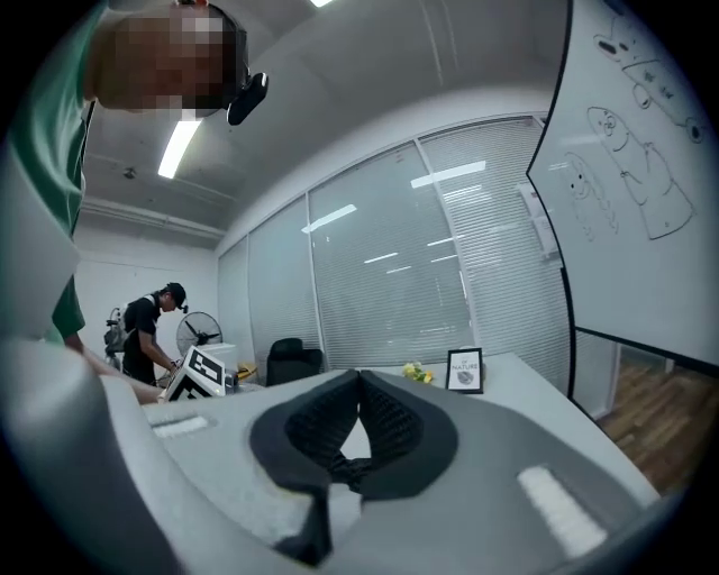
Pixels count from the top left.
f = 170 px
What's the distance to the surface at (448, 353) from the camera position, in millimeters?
Around 722 mm.
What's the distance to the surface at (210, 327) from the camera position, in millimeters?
Around 2089 mm.
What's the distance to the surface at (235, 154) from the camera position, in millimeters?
Around 1912 mm.
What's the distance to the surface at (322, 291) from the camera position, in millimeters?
Around 1390 mm.
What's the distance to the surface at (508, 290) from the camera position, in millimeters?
Around 820 mm.
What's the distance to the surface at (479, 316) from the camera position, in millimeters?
Around 885 mm.
